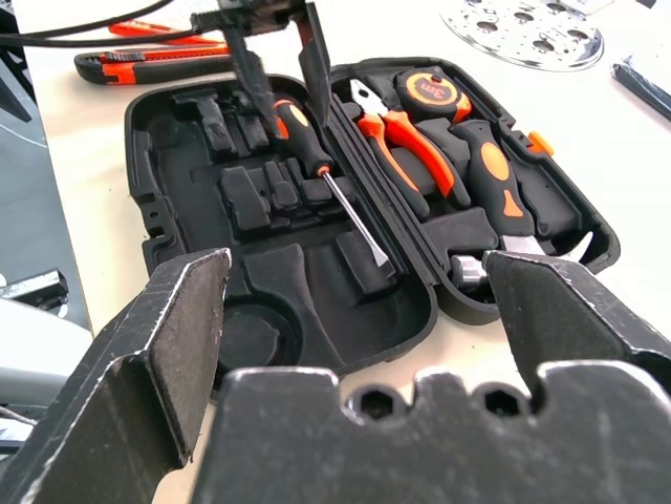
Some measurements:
- Does the spot at column 186, row 117 fall at a range of less than 6 in from the camera?
- No.
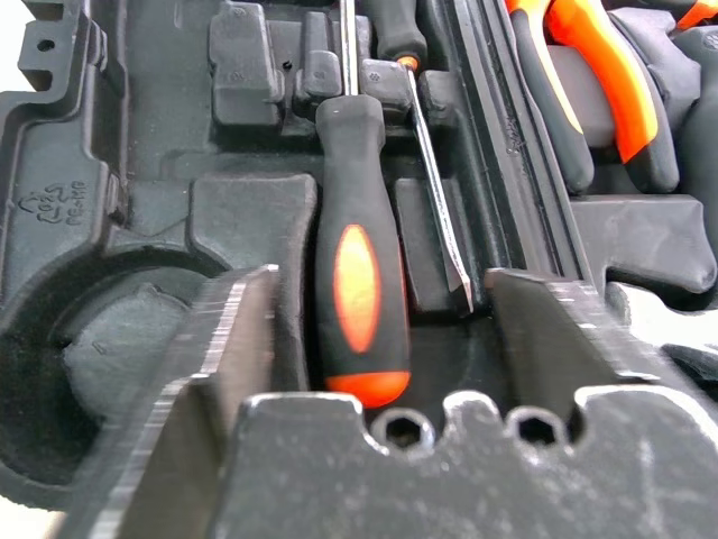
- Does the spot at column 692, row 139 fall at a range of less than 10 in from the camera?
- Yes.
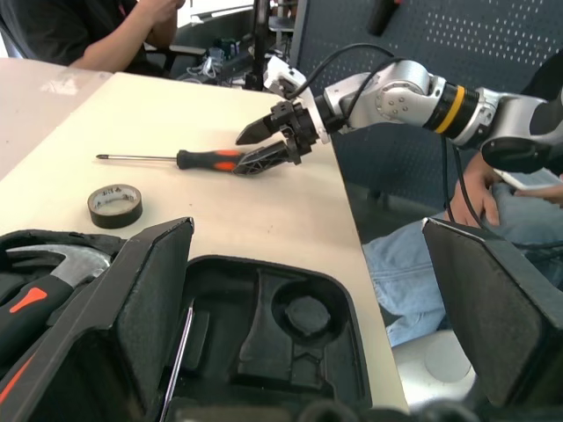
- Does the spot at column 272, row 140 fall at a range of less than 40 in from the camera?
- Yes.
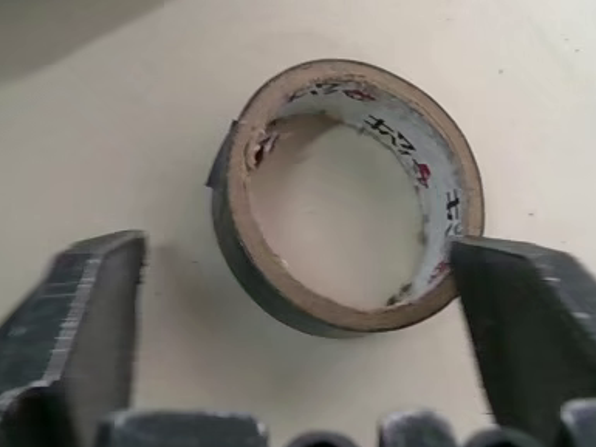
- Does the spot at column 254, row 279 fall at a range of less than 6 in from the camera?
- Yes.
